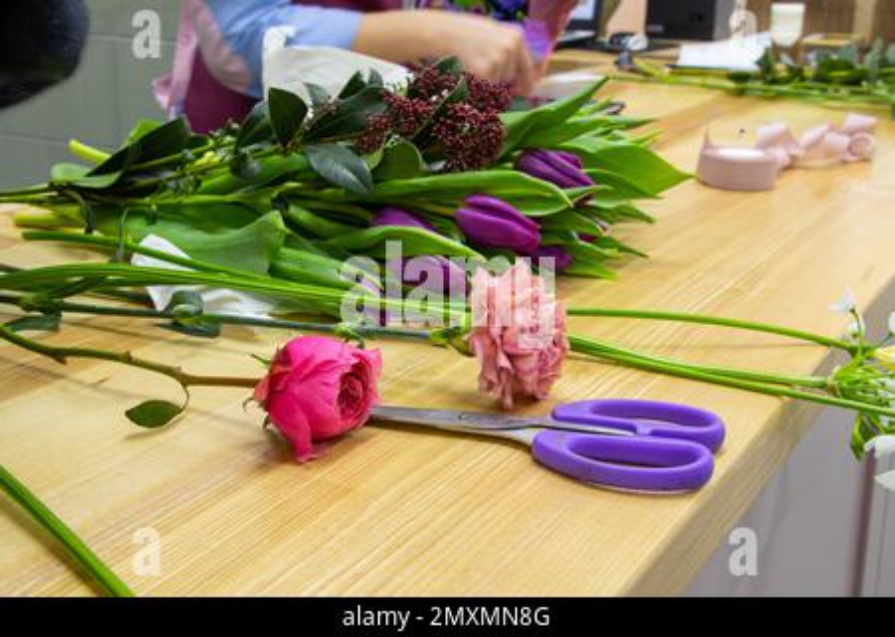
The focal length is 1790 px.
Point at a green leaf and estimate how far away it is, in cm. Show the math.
Location: (472, 188)
Edge pixels: (376, 186), (563, 192)
Size in pixels = √((563 − 376)² + (192 − 186)²) = 187 px
Real size ≈ 13.1 cm
Distance from the camera = focal length × real size ÷ size in pixels = 1790 × 13.1 ÷ 187 = 125.4 cm
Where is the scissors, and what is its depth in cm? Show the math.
Location: (597, 440)
Edge pixels: (370, 417), (716, 448)
Size in pixels = √((716 − 370)² + (448 − 417)²) = 347 px
Real size ≈ 19.4 cm
Distance from the camera = focal length × real size ÷ size in pixels = 1790 × 19.4 ÷ 347 = 100.1 cm
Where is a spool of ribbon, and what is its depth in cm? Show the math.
Location: (786, 154)
Edge pixels: (697, 172), (874, 134)
Size in pixels = √((874 − 697)² + (172 − 134)²) = 181 px
Real size ≈ 18.3 cm
Distance from the camera = focal length × real size ÷ size in pixels = 1790 × 18.3 ÷ 181 = 181.0 cm
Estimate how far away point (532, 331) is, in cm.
102.8
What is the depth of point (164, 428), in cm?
103.7
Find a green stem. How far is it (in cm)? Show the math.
Location: (715, 321)
Edge pixels: (569, 309), (854, 347)
Size in pixels = √((854 − 569)² + (347 − 309)²) = 288 px
Real size ≈ 18.5 cm
Distance from the camera = focal length × real size ÷ size in pixels = 1790 × 18.5 ÷ 288 = 115.0 cm
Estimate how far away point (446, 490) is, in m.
0.976
